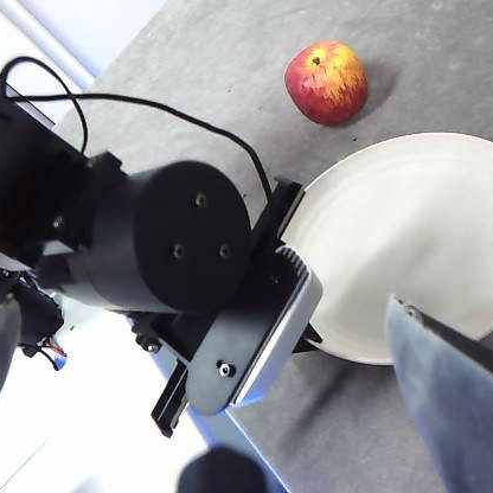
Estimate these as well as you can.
need width of the apple
About 6.8 cm across.
i need the depth for the plate
That's 39.9 cm.
Could you estimate how far the apple is from the camera?
Estimated at 47.9 cm.
What distance separates the plate at (431, 237) from the apple at (325, 82)?
It's about 16.8 cm.
